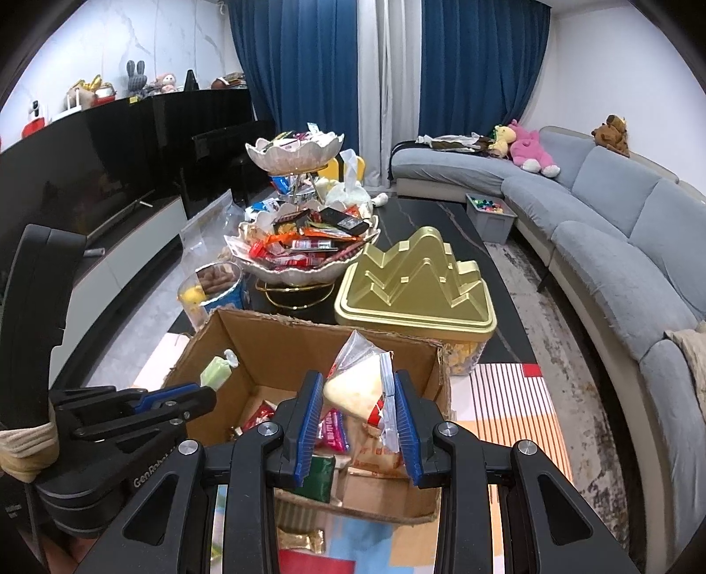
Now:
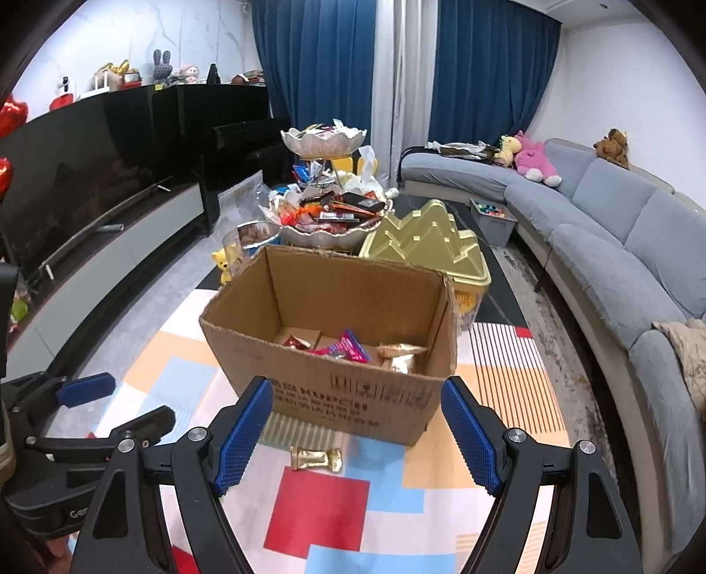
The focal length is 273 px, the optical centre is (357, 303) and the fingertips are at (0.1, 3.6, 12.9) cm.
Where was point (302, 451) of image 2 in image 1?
[283, 532]
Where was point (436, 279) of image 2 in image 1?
[427, 350]
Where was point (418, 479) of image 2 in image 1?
[407, 558]
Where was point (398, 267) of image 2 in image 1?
[380, 338]
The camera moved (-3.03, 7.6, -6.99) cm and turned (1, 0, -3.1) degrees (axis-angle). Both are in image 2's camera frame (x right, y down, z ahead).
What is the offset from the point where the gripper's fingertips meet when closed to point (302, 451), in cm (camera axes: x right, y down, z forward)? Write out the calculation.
Same point in image 1: (283, 532)
Lens distortion: too large to triangulate
Estimated depth: about 27.1 cm
Right of the camera: about -6.1 cm
Down from the camera: about 16.6 cm
From the fingertips = (right, down, depth) - fingertips = (-6.1, 16.6, 27.1) - (0.1, 3.6, 12.9) = (-6.2, 13.0, 14.2) cm
Between the fingers? no
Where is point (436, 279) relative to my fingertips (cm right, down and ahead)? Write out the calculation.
Same point in image 1: (427, 350)
Lens distortion: small
Corrected for the turn = (427, 350) rotated by (-1, 0, 3.1) degrees = (424, 359)
Shift in y = 359 - 279 = 80 px
Pixels from centre = 359 - 303 = 56 px
Depth = (focal length * move down - pixels from centre * move ahead) / shift = (273 * 7.6 - 56 * (-6.99)) / 80 = (2074.8 - (-391.44)) / 80 = 2466.24 / 80 = 30.8 cm
Right of the camera: about 9.2 cm
Down from the camera: about -2.9 cm
From the fingertips = (right, down, depth) - fingertips = (9.2, -2.9, 30.8) - (0.1, 3.6, 12.9) = (9.1, -6.5, 17.9) cm
Between the fingers? no
